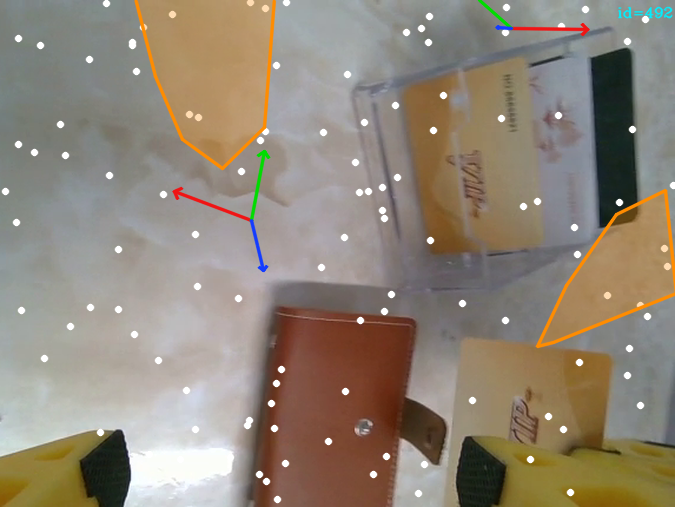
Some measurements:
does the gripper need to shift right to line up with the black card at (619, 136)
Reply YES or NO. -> YES
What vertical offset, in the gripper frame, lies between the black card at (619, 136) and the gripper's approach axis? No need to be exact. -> Approximately 39 mm up.
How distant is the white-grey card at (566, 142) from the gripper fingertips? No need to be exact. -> About 201 mm from the white-grey card at (566, 142).
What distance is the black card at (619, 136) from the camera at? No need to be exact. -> Roughly 227 mm.
